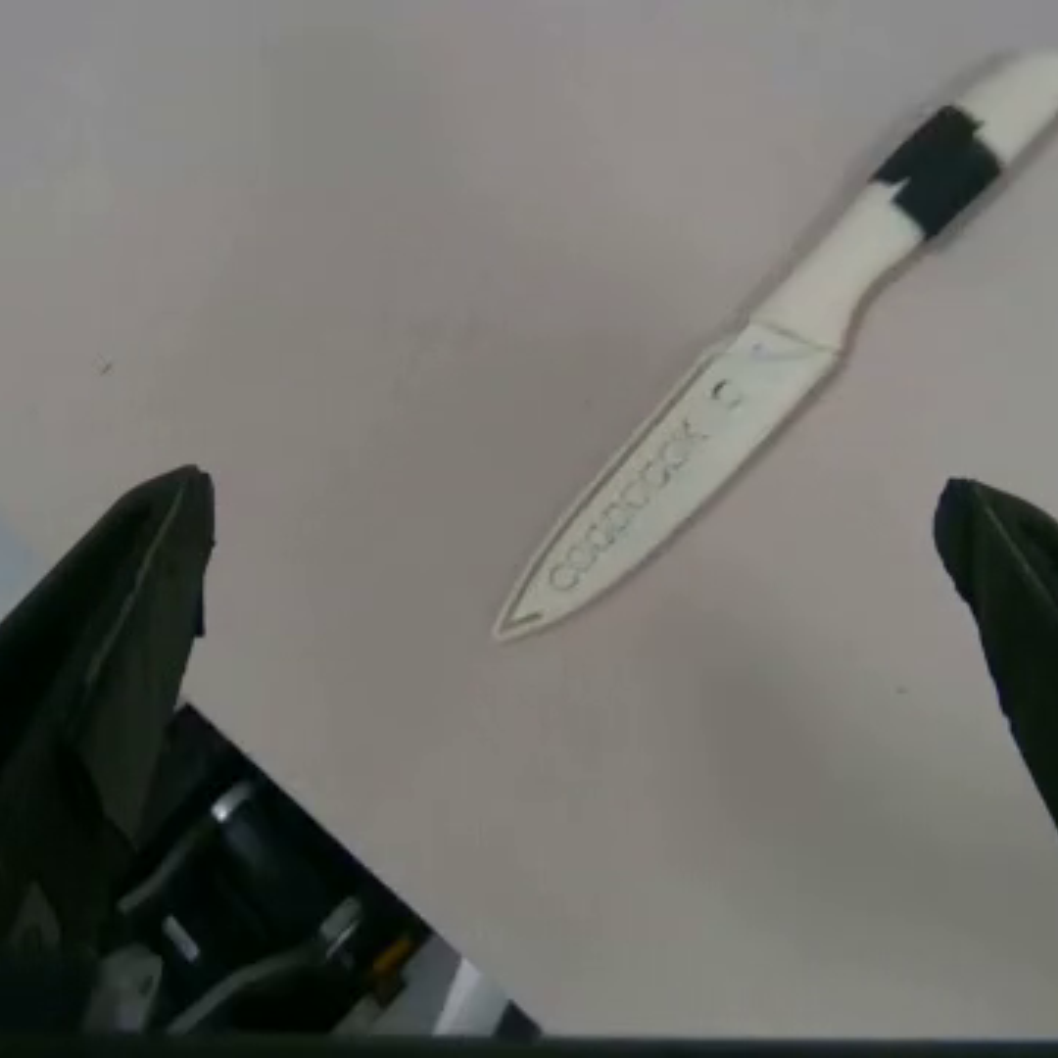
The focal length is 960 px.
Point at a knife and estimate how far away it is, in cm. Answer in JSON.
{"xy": [780, 348], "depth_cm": 24.2}
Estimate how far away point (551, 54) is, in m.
0.270
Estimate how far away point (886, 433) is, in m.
0.237
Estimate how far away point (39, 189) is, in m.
0.298
